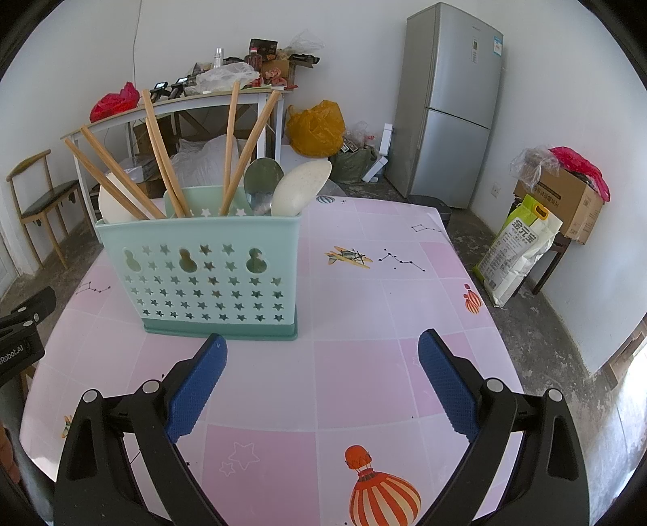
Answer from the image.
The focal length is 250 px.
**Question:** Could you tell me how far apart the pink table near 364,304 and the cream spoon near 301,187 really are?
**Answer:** about 17.6 centimetres

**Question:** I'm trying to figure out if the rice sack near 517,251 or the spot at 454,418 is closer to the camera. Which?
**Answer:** the spot at 454,418

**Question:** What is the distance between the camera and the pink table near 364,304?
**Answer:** about 28.9 centimetres

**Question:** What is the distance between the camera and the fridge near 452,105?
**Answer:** about 117.5 centimetres

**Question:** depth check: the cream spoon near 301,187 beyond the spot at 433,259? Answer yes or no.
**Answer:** no

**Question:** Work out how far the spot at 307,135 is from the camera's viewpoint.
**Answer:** about 141.6 centimetres

